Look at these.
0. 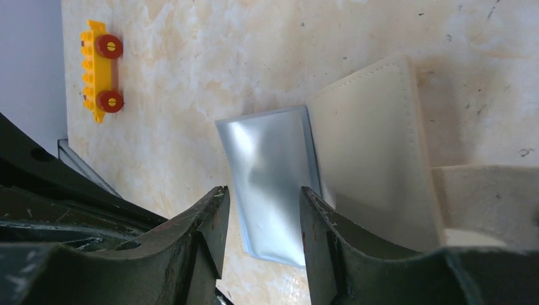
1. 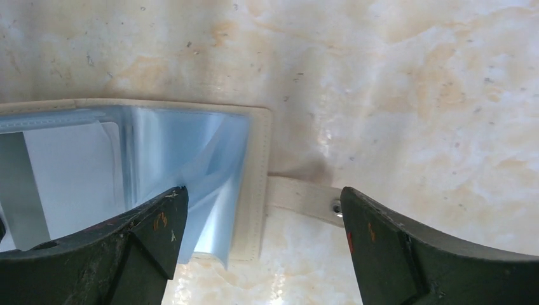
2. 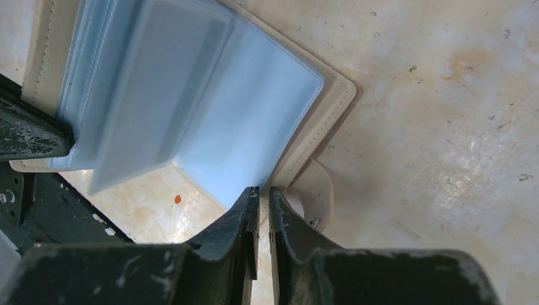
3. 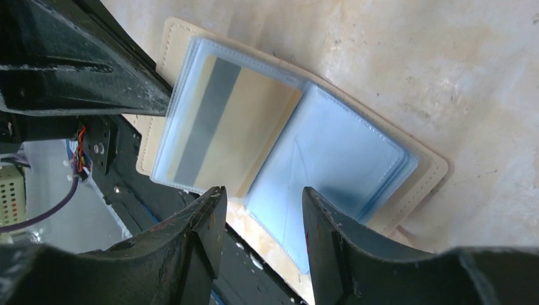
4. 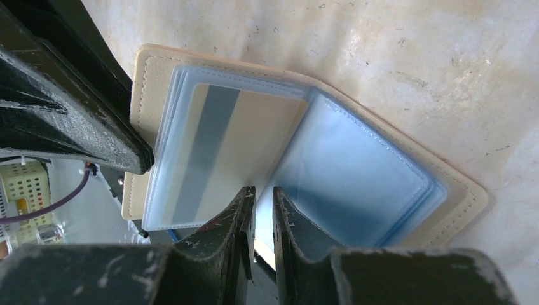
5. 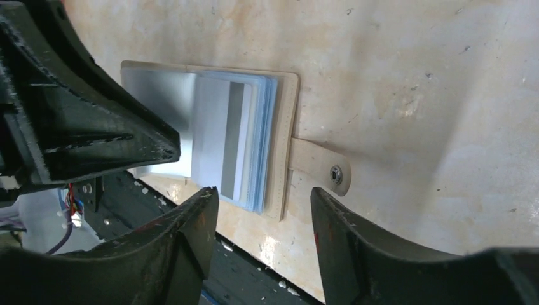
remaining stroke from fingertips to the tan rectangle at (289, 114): 5.6 cm
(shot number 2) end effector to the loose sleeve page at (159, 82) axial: 2.5 cm
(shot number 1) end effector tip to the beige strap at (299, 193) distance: 3.4 cm
